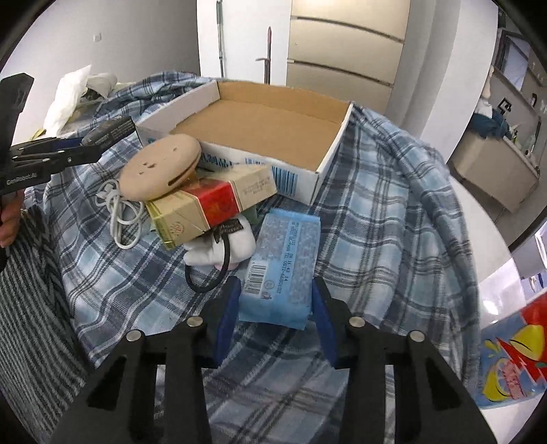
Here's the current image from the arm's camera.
width of the light blue tissue pack (centimeters) = 4
estimated 3D distance, the white plush toy located at (204, 250) to the box located at (291, 130) (centimeters) = 21
greater camera distance (the light blue tissue pack, the box located at (291, 130)) = box
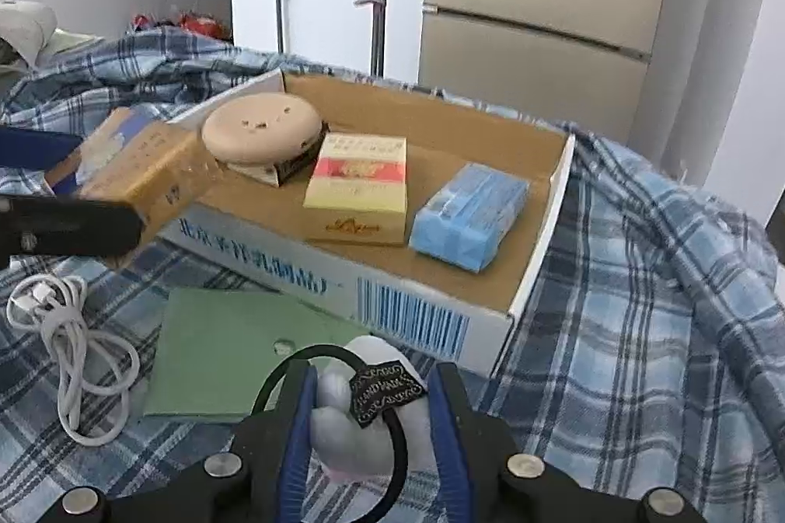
width of the blue pack (centimeters) = 5
estimated 3D distance, the blue pack located at (460, 226) to the shallow cardboard box located at (421, 303) (centimeters) = 7
greater camera distance (the shallow cardboard box located at (421, 303), the blue pack) = blue pack
